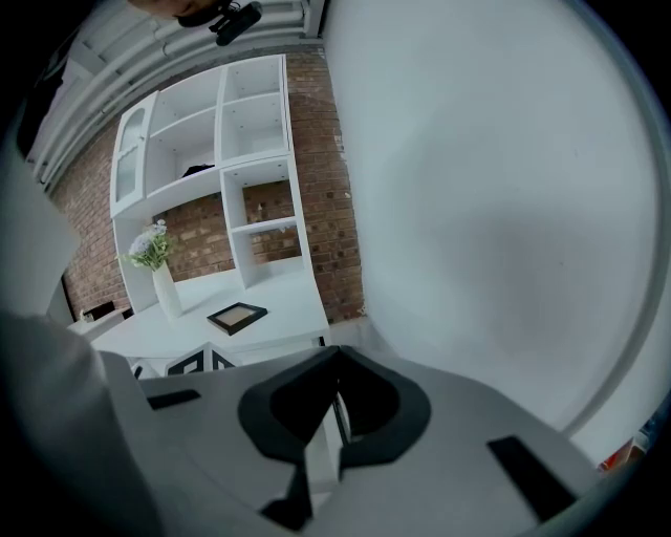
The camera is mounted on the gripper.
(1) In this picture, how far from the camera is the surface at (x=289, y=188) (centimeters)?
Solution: 79.2
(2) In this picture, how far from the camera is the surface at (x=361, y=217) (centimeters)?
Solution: 81.3
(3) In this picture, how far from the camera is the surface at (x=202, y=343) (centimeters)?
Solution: 26.2
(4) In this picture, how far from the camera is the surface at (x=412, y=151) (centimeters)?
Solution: 35.7
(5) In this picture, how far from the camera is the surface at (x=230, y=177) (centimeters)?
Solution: 52.4
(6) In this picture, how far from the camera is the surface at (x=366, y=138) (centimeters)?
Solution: 55.9
